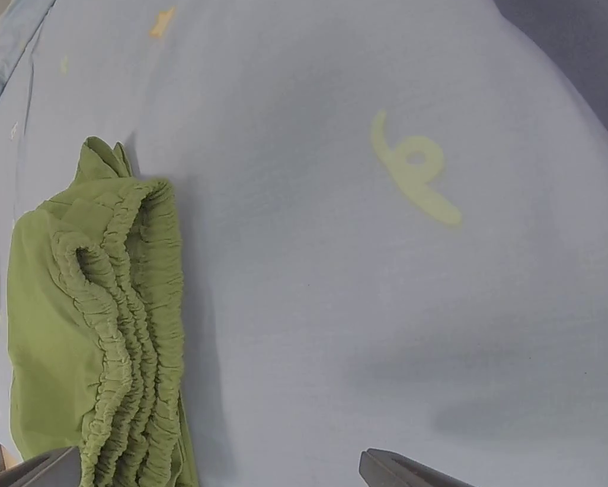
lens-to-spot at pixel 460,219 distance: 10.8 centimeters
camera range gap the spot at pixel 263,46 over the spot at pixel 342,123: 2.5 centimeters
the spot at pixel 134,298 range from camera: 12.8 centimeters
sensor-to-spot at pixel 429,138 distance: 11.7 centimeters
